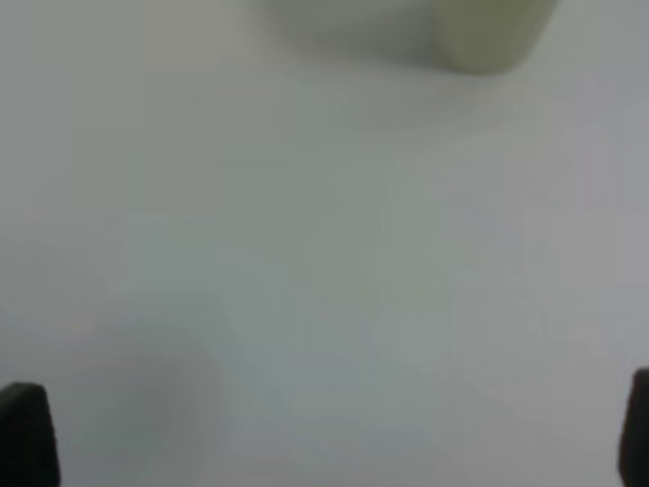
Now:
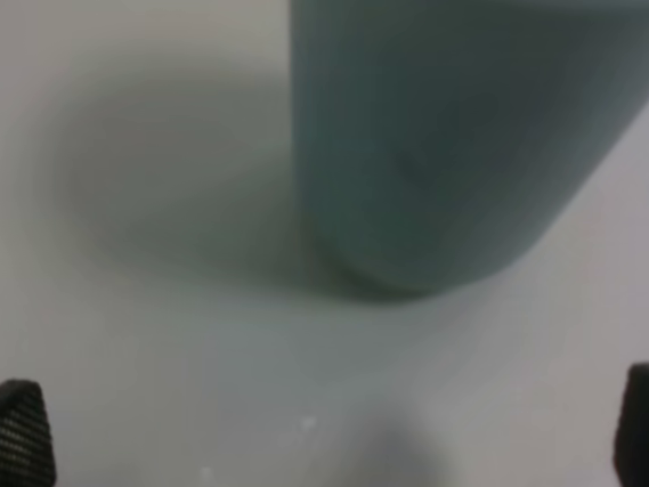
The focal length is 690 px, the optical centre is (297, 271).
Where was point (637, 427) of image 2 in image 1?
on the gripper
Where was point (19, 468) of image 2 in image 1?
on the gripper
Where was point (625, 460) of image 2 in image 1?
on the gripper
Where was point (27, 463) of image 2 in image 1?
on the gripper
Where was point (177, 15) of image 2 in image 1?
out of view
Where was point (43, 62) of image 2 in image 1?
out of view
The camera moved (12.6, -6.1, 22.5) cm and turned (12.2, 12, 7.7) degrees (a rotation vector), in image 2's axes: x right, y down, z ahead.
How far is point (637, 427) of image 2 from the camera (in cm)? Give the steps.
In image 1: it moves with the camera, so can't triangulate
Depth ≈ 10.0 cm
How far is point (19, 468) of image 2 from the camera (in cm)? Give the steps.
In image 1: it moves with the camera, so can't triangulate
Depth ≈ 9.5 cm
